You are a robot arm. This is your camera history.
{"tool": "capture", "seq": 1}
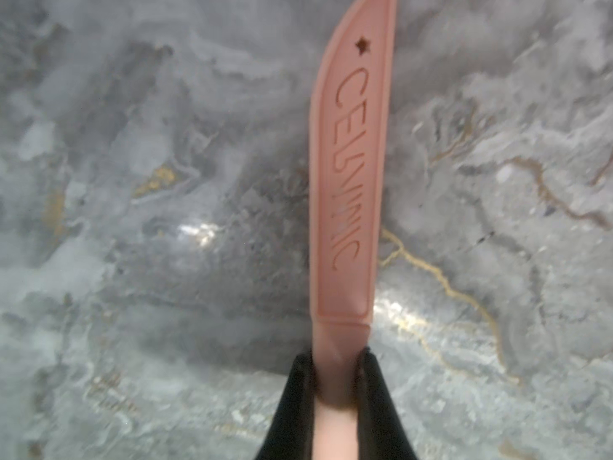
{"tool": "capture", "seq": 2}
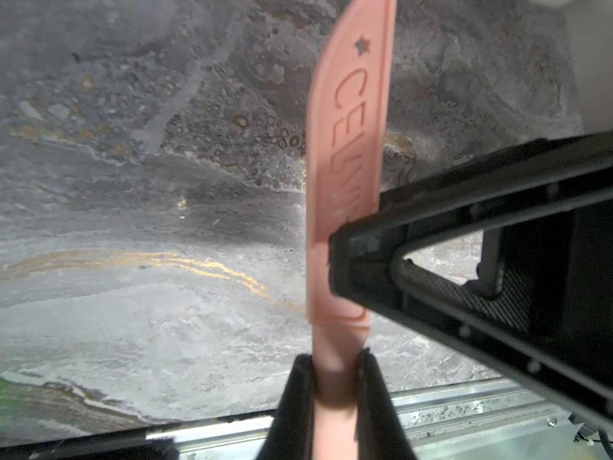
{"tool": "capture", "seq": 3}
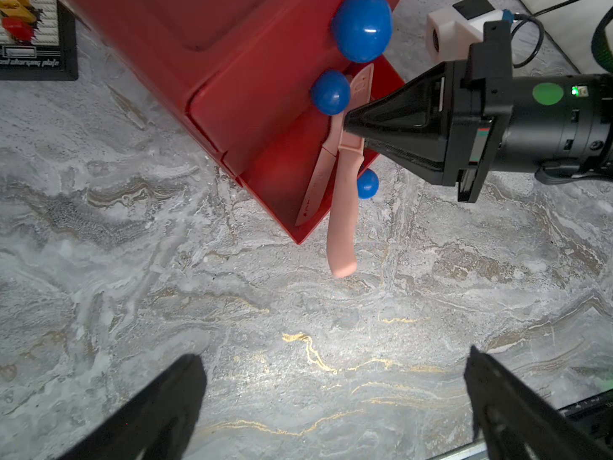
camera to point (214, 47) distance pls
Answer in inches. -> 4.3 in
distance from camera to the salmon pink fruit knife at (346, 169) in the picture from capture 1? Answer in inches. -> 2.9 in
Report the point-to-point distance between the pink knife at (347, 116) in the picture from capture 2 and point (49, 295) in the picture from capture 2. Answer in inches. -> 5.3 in
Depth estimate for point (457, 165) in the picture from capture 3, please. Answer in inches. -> 7.0 in
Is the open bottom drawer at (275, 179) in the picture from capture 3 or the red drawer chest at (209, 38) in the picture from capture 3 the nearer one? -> the red drawer chest
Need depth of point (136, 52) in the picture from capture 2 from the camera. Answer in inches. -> 3.6 in
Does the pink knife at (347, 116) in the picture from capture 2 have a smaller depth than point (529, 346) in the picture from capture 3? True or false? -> true
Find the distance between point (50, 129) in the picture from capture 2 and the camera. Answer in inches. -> 3.9 in
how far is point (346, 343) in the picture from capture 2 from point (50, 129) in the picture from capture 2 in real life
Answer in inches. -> 4.5 in
